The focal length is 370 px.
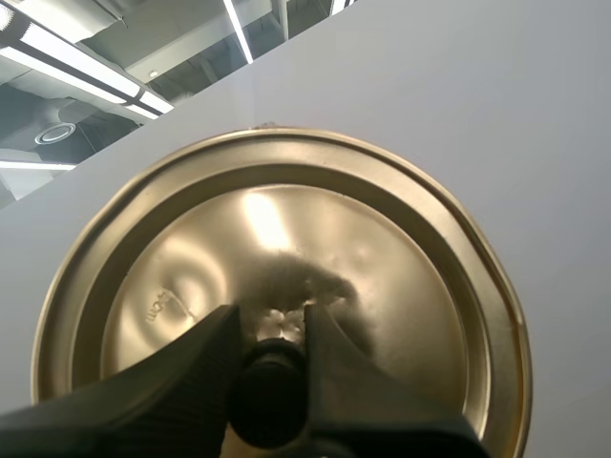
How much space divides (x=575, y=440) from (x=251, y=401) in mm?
262

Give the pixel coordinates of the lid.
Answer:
(287,239)

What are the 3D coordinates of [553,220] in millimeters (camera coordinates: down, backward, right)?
(-6, -278, 182)

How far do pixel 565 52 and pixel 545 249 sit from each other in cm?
16.2

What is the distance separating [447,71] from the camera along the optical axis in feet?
0.99

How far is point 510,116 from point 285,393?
0.28 metres

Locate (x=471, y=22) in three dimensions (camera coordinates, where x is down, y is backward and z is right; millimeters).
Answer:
(-173, -308, 133)

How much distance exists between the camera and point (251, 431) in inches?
4.34

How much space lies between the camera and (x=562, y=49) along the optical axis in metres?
0.30

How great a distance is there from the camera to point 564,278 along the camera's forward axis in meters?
0.27

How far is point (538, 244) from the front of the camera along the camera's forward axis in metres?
0.28

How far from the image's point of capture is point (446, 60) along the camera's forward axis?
0.30 meters

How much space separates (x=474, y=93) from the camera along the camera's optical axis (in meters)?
0.30

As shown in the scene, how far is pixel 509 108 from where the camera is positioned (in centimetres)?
29.4
